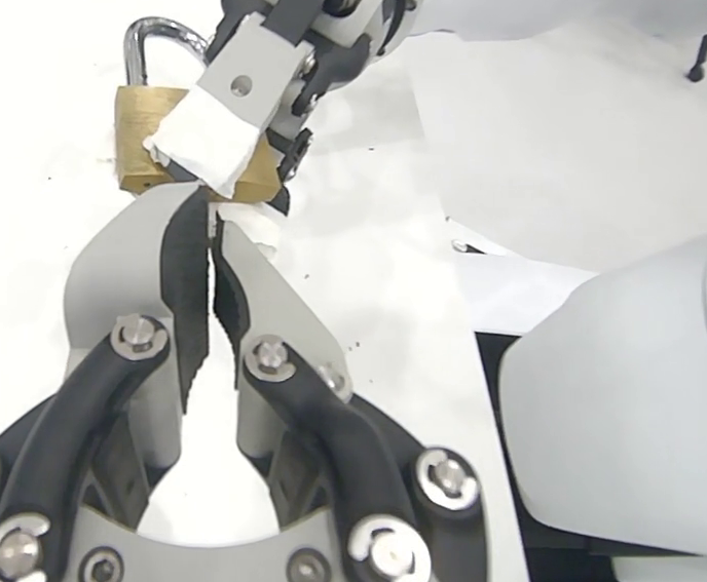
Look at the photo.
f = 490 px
**Question:** For the spot at (582,127) and the spot at (121,4), whose distance to the camera is larger?
(a) the spot at (121,4)
(b) the spot at (582,127)
**Answer:** (b) the spot at (582,127)

**Question:** Which is the far one, the spot at (453,362) or the spot at (669,143)?
(a) the spot at (453,362)
(b) the spot at (669,143)
**Answer:** (b) the spot at (669,143)

**Question:** The spot at (526,59) closer than the spot at (347,356)?
(a) Yes
(b) No
**Answer:** (b) No

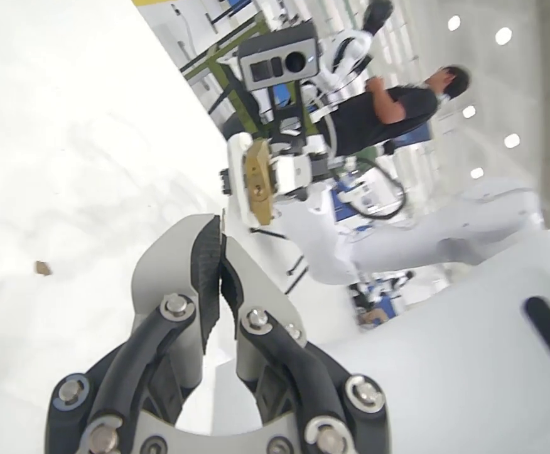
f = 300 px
**Question:** For the spot at (385,358) and the spot at (137,402), whose distance to the camera is larger?
(a) the spot at (385,358)
(b) the spot at (137,402)
**Answer:** (a) the spot at (385,358)

**Question:** Which is the far one, the spot at (0,364) or the spot at (338,353)?
(a) the spot at (0,364)
(b) the spot at (338,353)
**Answer:** (b) the spot at (338,353)

**Question:** The spot at (113,41) closer than the spot at (517,80)?
(a) Yes
(b) No
**Answer:** (a) Yes

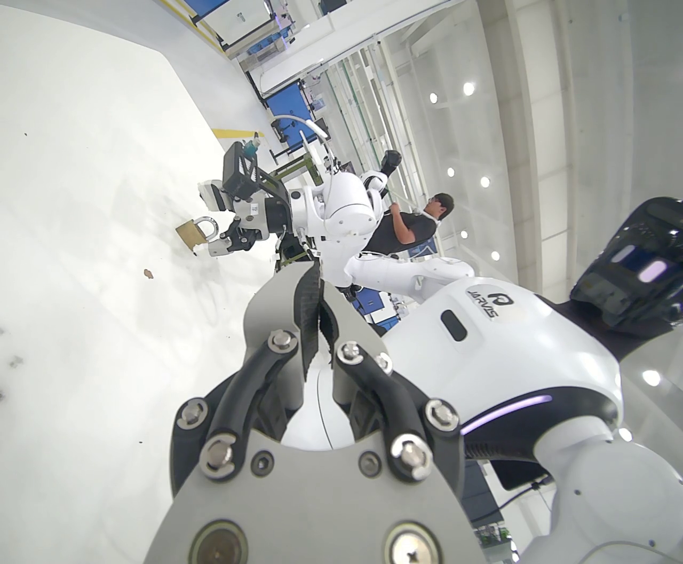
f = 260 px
**Question:** For the spot at (194,94) and the spot at (483,24), whose distance to the camera is larger?
(a) the spot at (194,94)
(b) the spot at (483,24)
**Answer:** (b) the spot at (483,24)

**Question:** Which is the far one, the spot at (389,123) or the spot at (100,355)?
(a) the spot at (389,123)
(b) the spot at (100,355)
**Answer:** (a) the spot at (389,123)

**Question:** The spot at (326,381) closer than the spot at (110,463)?
(a) No
(b) Yes
**Answer:** (a) No

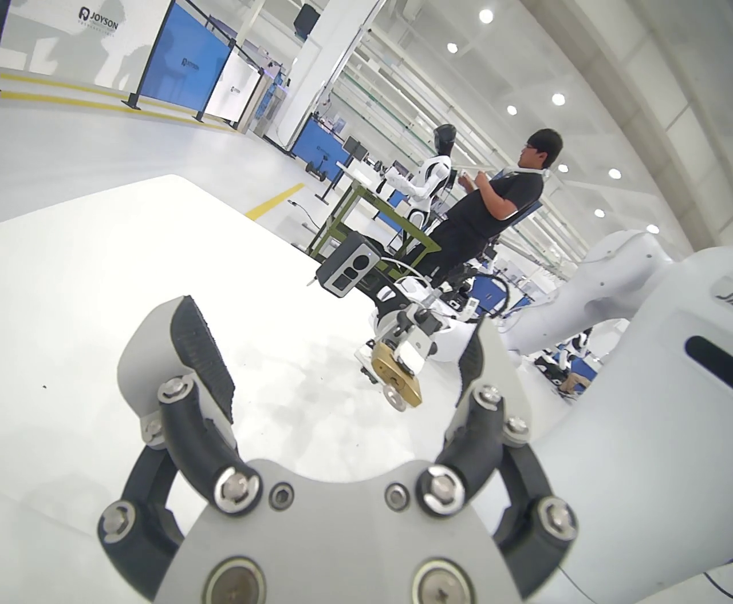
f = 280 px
**Question:** For the spot at (197,389) and the spot at (608,285), whose distance to the camera is larger?
(a) the spot at (197,389)
(b) the spot at (608,285)
**Answer:** (b) the spot at (608,285)

**Question:** Which is the far one, the spot at (545,107) or the spot at (102,64)?
(a) the spot at (545,107)
(b) the spot at (102,64)
**Answer:** (a) the spot at (545,107)

**Question:** The spot at (78,135) closer than the spot at (73,370)?
(a) No
(b) Yes
**Answer:** (a) No

